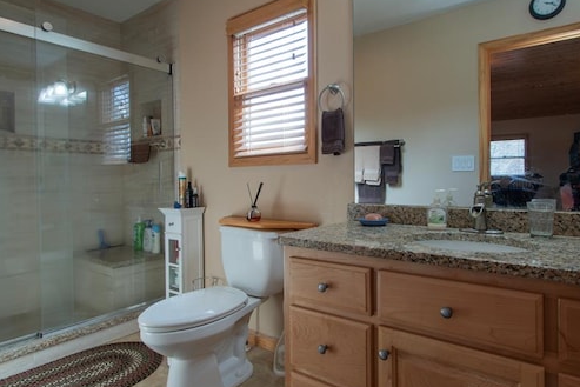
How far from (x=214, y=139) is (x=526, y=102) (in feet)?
6.00

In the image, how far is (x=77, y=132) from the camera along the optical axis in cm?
281

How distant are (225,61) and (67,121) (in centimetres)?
140

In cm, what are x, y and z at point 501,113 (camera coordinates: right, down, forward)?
(86, -32, 129)

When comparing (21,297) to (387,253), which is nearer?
(387,253)

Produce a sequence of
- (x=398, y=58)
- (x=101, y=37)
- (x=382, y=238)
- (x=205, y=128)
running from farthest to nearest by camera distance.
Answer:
(x=101, y=37) > (x=205, y=128) > (x=398, y=58) > (x=382, y=238)

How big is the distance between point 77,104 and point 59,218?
35.4 inches

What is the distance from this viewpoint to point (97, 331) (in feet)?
7.25

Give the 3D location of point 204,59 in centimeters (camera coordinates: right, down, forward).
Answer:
(-59, -94, 245)

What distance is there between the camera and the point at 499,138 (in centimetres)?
129

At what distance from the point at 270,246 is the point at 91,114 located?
2084 millimetres

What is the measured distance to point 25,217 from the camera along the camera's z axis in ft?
8.51

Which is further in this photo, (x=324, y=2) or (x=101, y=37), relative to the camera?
(x=101, y=37)

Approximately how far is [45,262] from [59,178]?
631mm

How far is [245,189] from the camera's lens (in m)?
2.19

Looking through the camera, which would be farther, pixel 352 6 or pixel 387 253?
pixel 352 6

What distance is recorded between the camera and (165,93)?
108 inches

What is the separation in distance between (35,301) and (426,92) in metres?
2.94

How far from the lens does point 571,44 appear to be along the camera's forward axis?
3.73 feet

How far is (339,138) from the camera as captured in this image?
166 cm

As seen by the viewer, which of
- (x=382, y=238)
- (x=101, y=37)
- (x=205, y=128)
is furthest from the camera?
(x=101, y=37)

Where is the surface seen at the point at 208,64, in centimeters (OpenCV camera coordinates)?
(-55, -90, 241)

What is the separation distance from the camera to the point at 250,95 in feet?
7.09
